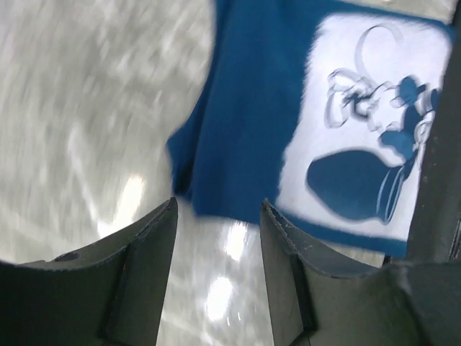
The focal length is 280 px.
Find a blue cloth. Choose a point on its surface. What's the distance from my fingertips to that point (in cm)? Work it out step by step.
Where the fingertips would meet: at (218, 208), depth ≈ 14.9 cm
Blue cloth: at (311, 119), depth ≈ 22.7 cm
Ahead = object depth - fingertip depth = 22.7 - 14.9 = 7.8 cm
Right of the fingertips ≈ 7.2 cm
Down from the fingertips ≈ -6.2 cm
Total distance = √(ahead² + right² + down²) = √(7.8² + 7.2² + (-6.2)²) = 12.3 cm
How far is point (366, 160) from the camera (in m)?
0.23
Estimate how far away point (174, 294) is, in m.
0.24
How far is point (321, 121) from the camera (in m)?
0.23
